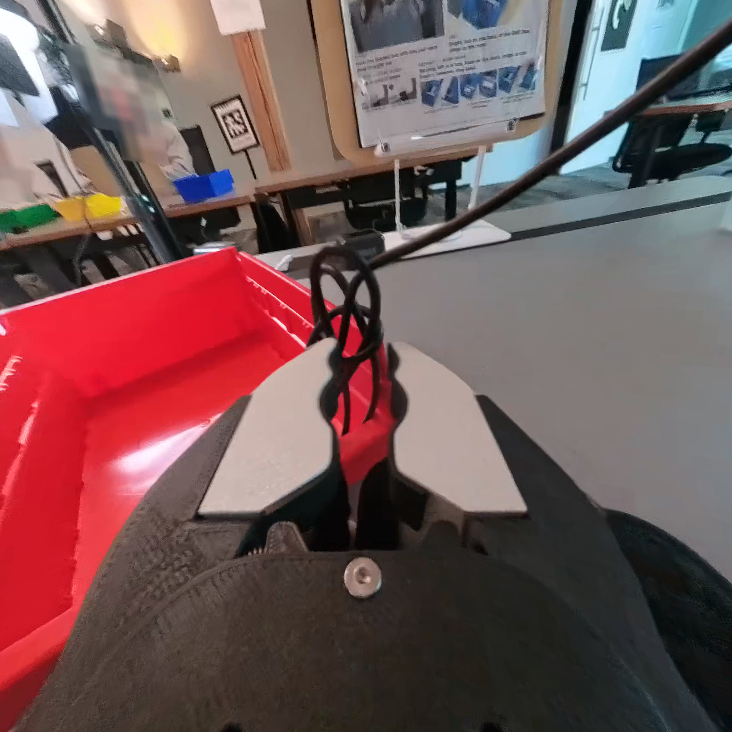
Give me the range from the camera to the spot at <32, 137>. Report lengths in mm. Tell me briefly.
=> The depth of the spot at <32, 137> is 2447 millimetres.
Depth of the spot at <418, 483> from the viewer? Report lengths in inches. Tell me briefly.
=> The spot at <418, 483> sits 2.7 inches from the camera.
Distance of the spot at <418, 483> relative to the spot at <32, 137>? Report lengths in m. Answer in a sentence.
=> In the real scene, the spot at <32, 137> and the spot at <418, 483> are separated by 4.027 metres, point to point.
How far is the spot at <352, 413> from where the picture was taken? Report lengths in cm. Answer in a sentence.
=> The range from the camera to the spot at <352, 413> is 21.7 centimetres.
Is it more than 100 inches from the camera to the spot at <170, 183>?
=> no
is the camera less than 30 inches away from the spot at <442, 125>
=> yes
